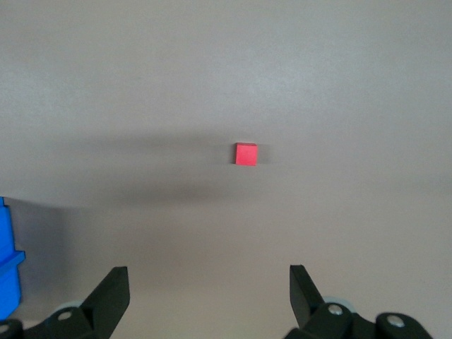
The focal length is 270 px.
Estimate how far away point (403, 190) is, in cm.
52.0
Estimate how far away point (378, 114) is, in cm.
48.9
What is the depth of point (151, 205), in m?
0.530
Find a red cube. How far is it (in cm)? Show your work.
Position in the image: (247, 151)
Endpoints: (246, 165), (247, 143)
Size in the image = sqrt((247 - 246)**2 + (165 - 143)**2) = 22 px
True size ~ 3.8 cm
Distance = focal length * true size / size in the image = 270 * 3.8 / 22 = 46.6 cm
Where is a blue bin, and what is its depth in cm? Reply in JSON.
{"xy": [11, 257], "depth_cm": 53.4}
